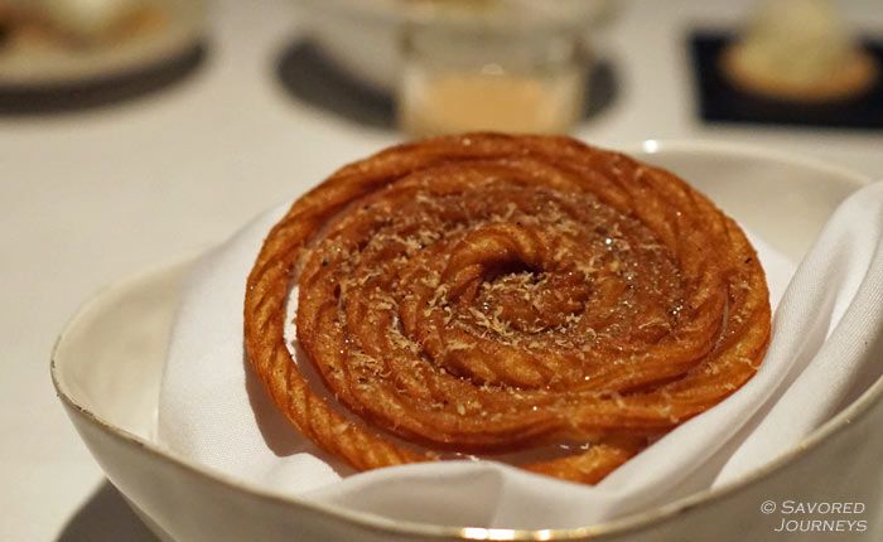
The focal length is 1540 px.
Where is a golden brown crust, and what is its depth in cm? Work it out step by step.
Pixel: (506, 304)
Edges: (245, 308), (767, 300)
Span in the image = √((767 - 245)² + (308 - 300)²) = 522 px
Physical span ≈ 12.8 cm
Depth = focal length · physical span / span in the image = 1540 · 12.8 / 522 = 37.8 cm
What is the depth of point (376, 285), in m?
0.387
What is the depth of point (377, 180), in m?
0.419
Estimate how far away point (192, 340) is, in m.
0.394
